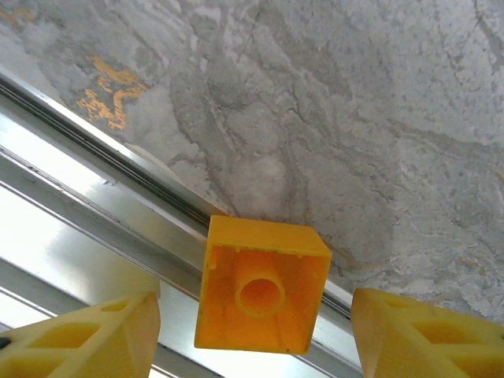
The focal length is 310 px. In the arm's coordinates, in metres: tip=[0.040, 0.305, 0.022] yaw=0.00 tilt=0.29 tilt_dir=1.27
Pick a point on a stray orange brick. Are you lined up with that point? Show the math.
Stray orange brick: at (263, 295)
Where the gripper would land: (256, 305)
Offset right in the picture ≈ 0.001 m
Offset up in the picture ≈ 0.007 m
Picture right, in the arm's axes = (cos(yaw), sin(yaw)) = (cos(0.00), sin(0.00)) = (1.000, 0.000)
Picture up, in the arm's axes = (-sin(yaw), cos(yaw)) = (0.000, 1.000)
Move = offset right × picture right + offset up × picture up = 0.001 × (1.000, 0.000) + 0.007 × (0.000, 1.000) = (0.001, 0.007) m
Goal = tip + move = (0.040, 0.305) + (0.001, 0.007) = (0.041, 0.312) m
Distance to move = √(0.001² + 0.007²) = 0.007 m
Lined up (within 0.02 m)? 0.007 < 0.02, so yes
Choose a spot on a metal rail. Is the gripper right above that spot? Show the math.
Metal rail: at (71, 229)
Where the gripper would land: (256, 305)
Offset right in the picture ≈ -0.055 m
Offset up in the picture ≈ 0.024 m
Picture right, in the arm's axes = (cos(yaw), sin(yaw)) = (cos(0.00), sin(0.00)) = (1.000, 0.000)
Picture up, in the arm's axes = (-sin(yaw), cos(yaw)) = (0.000, 1.000)
Move = offset right × picture right + offset up × picture up = -0.055 × (1.000, 0.000) + 0.024 × (0.000, 1.000) = (-0.055, 0.024) m
Goal = tip + move = (0.040, 0.305) + (-0.055, 0.024) = (-0.015, 0.329) m
Distance to move = √((-0.055)² + 0.024²) = 0.060 m
Lined up (within 0.02 m)? 0.060 ≥ 0.02, so no
